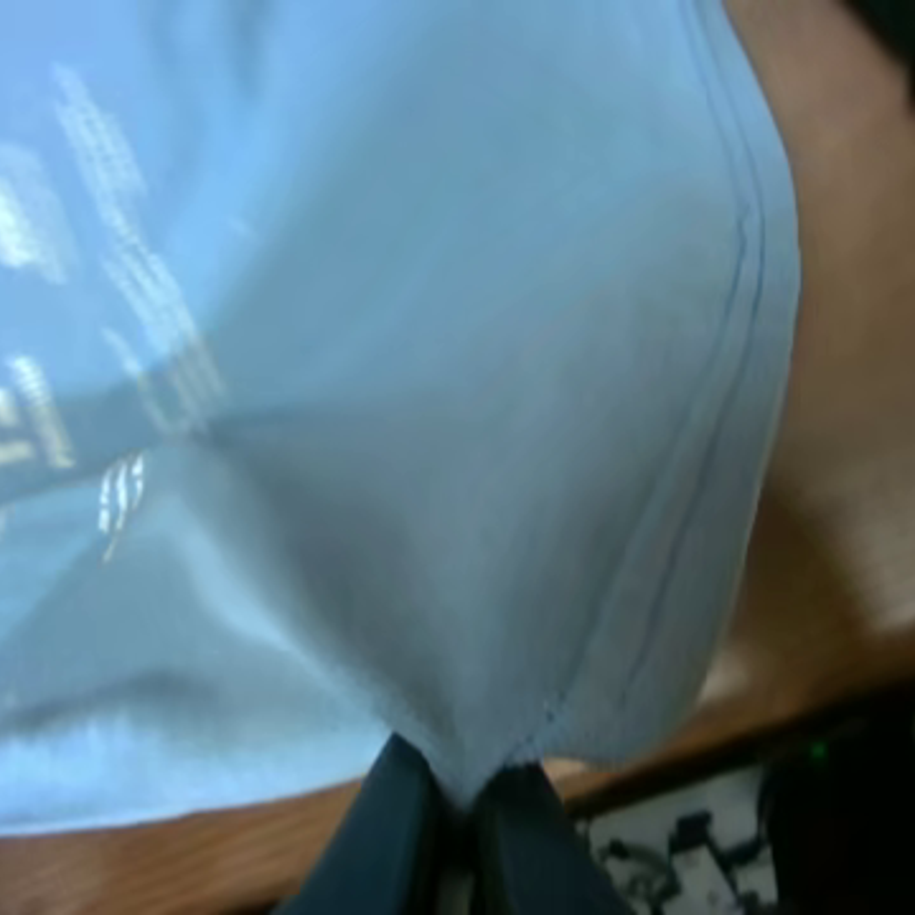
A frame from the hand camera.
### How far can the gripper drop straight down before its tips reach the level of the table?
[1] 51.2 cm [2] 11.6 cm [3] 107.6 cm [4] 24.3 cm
4

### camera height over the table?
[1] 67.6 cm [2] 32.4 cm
2

